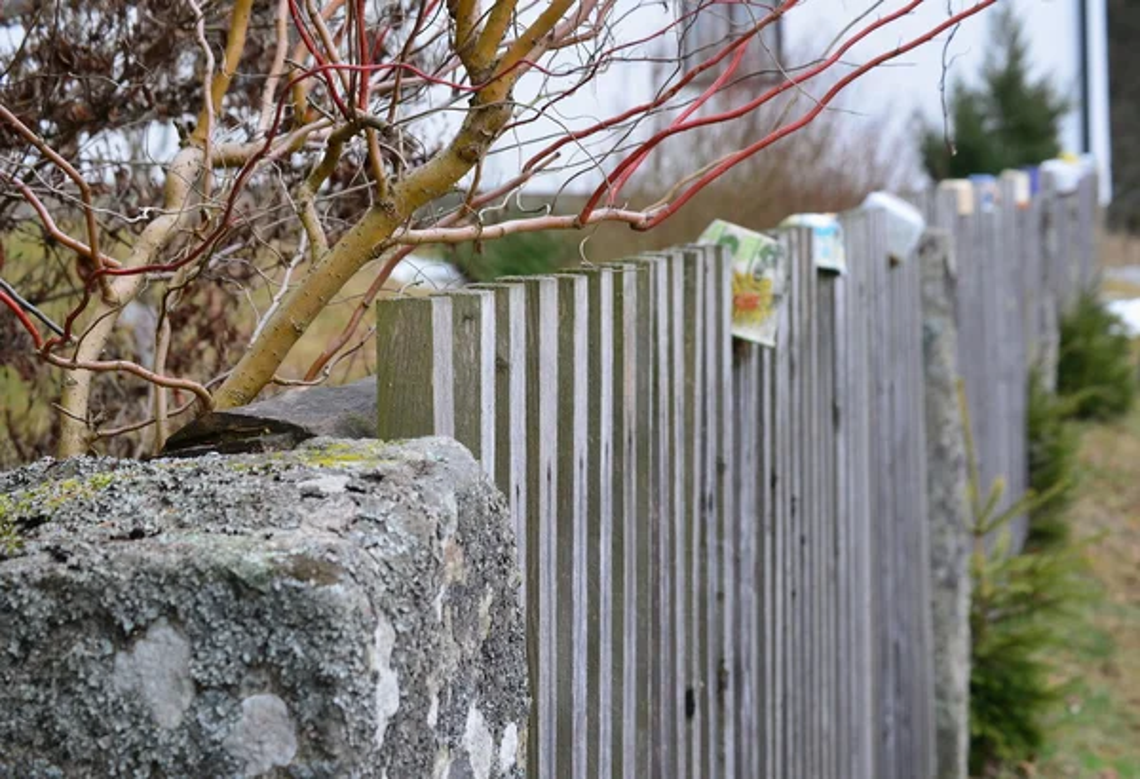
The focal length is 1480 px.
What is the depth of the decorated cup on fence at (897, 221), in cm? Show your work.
Endpoints: (870, 192), (909, 257)
Real size ~ 25.5 cm
Apparent size = sqrt((909 - 870)**2 + (257 - 192)**2) = 76 px
Depth = focal length * real size / apparent size = 1480 * 25.5 / 76 = 496.6 cm
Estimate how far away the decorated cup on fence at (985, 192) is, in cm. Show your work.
Endpoints: (983, 173), (983, 212)
Real size ~ 20.2 cm
Apparent size = 212 - 173 = 39 px
Depth = focal length * real size / apparent size = 1480 * 20.2 / 39 = 766.6 cm
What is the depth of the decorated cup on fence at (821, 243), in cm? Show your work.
Endpoints: (781, 225), (841, 225)
Real size ~ 15.4 cm
Apparent size = 841 - 781 = 60 px
Depth = focal length * real size / apparent size = 1480 * 15.4 / 60 = 379.9 cm
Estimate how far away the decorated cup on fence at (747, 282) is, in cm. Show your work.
Endpoints: (725, 220), (773, 346)
Real size ~ 29.1 cm
Apparent size = sqrt((773 - 725)**2 + (346 - 220)**2) = 135 px
Depth = focal length * real size / apparent size = 1480 * 29.1 / 135 = 319.0 cm
